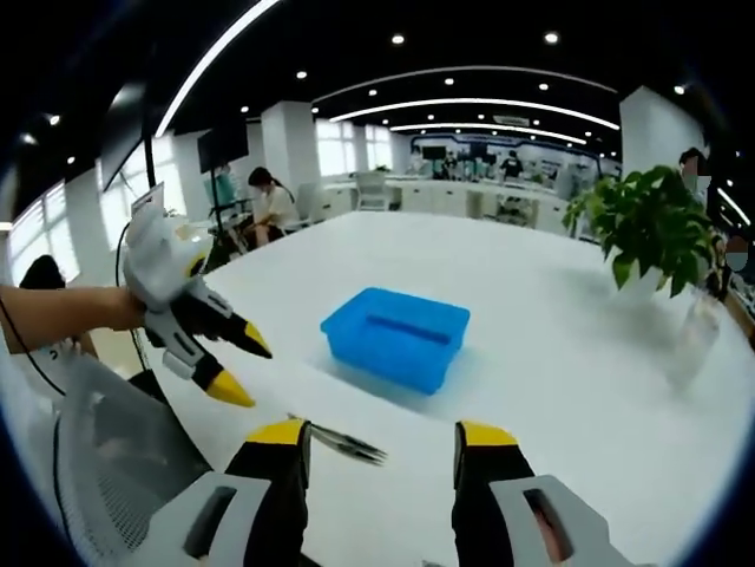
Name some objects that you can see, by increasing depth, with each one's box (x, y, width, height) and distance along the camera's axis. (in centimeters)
- metal fork: [310, 422, 77, 45], 22.2 cm
- blue plastic box: [321, 288, 149, 107], 35.6 cm
- black monitor: [197, 119, 52, 55], 130.5 cm
- gray mesh chair: [296, 183, 23, 38], 230.8 cm
- white office chair: [281, 183, 38, 52], 231.1 cm
- white office chair: [356, 171, 34, 40], 295.0 cm
- black monitor: [470, 142, 17, 16], 443.9 cm
- black monitor: [422, 146, 25, 15], 487.0 cm

